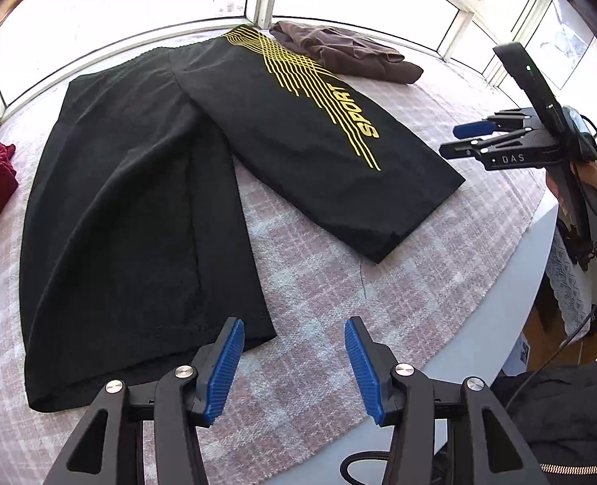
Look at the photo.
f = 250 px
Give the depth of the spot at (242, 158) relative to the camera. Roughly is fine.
8 in
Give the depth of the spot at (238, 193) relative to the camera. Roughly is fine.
7 in
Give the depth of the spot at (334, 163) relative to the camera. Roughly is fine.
9 in
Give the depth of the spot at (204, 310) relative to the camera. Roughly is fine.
5 in
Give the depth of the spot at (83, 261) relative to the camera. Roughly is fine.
5 in
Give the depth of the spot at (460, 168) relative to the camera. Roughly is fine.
12 in
